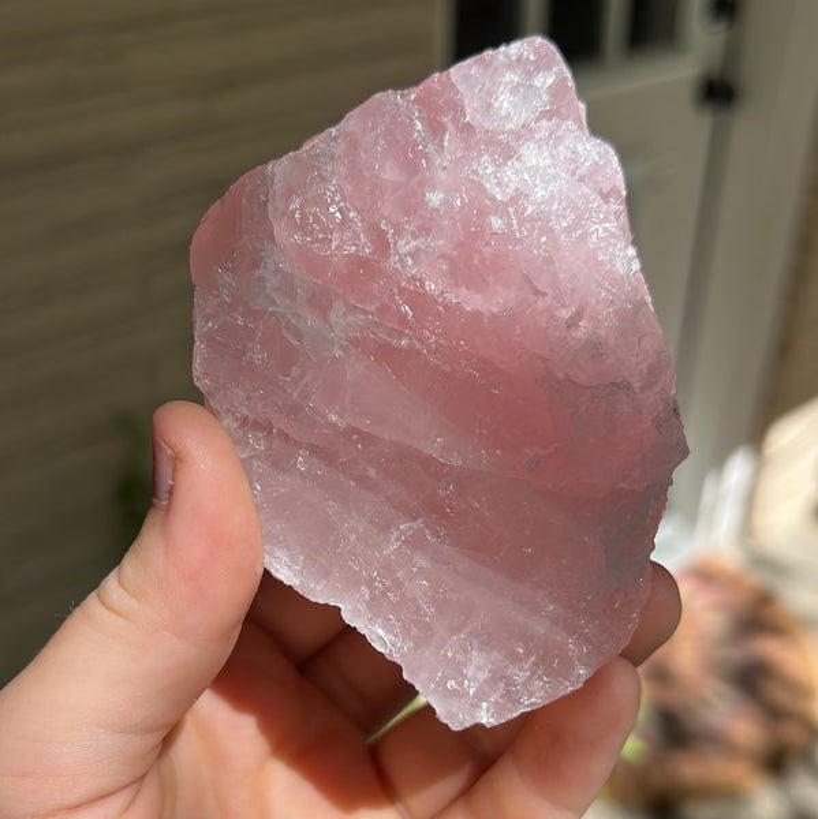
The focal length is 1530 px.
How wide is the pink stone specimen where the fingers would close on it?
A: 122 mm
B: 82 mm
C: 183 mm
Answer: B
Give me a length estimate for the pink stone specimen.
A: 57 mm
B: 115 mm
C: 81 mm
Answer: B
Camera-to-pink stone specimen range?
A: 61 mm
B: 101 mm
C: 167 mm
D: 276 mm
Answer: D
